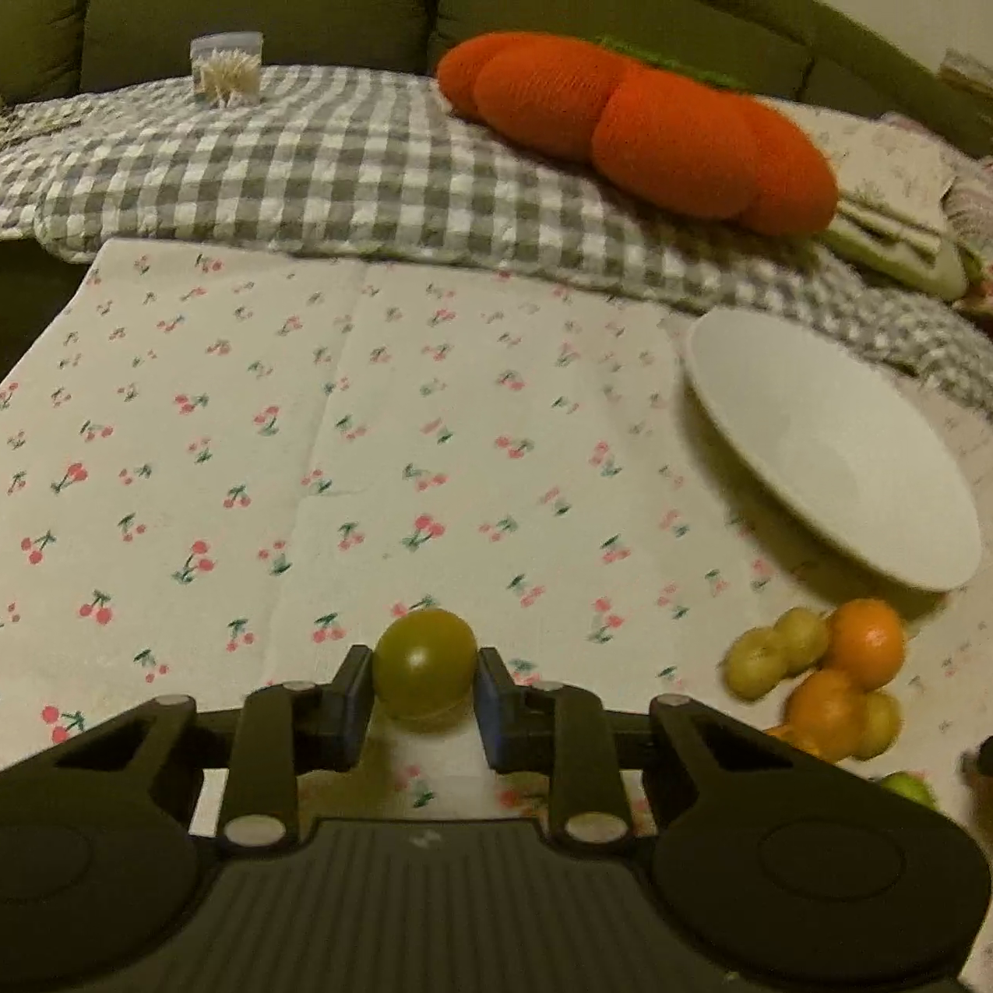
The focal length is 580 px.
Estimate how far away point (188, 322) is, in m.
0.297
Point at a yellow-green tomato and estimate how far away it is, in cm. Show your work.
Position in the image: (425, 655)
Edges: (424, 609), (424, 718)
Apparent size = 718 - 609 = 109 px
Physical size ~ 2.9 cm
Depth = focal length * physical size / apparent size = 580 * 2.9 / 109 = 15.4 cm
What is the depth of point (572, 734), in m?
0.087
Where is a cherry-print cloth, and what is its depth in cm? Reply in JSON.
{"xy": [239, 462], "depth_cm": 23.4}
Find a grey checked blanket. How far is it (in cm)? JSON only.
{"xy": [360, 163], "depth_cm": 33.7}
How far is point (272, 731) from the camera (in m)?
0.087
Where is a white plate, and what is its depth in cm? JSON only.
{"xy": [828, 434], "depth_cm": 29.9}
